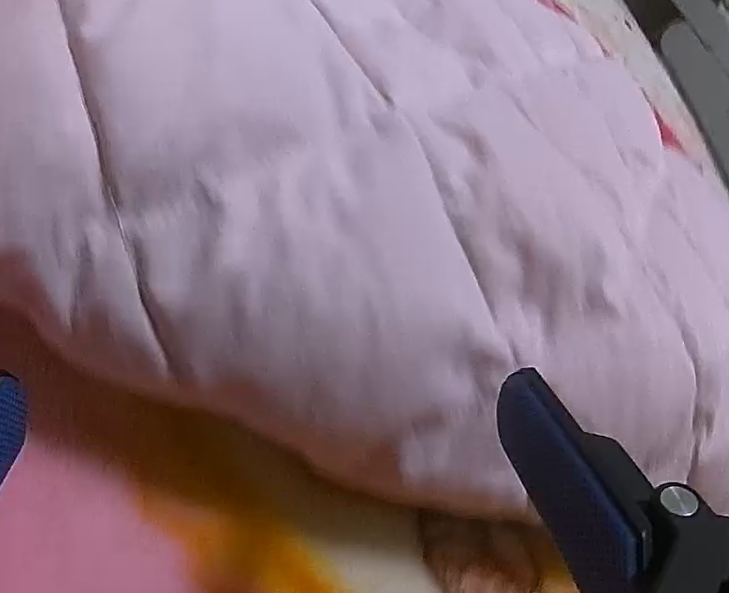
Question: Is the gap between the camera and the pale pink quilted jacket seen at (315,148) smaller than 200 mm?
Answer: yes

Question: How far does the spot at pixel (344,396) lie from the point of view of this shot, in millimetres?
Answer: Somewhere near 120 mm.

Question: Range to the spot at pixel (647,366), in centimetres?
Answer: The spot at pixel (647,366) sits about 16.1 cm away.

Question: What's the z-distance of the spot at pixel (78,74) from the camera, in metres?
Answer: It's roughly 0.088 m from the lens.

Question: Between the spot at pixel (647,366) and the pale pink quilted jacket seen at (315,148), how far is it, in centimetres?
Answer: It comes to 12.0 cm.

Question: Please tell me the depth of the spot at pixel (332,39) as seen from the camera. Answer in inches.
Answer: It's about 4.9 in away.

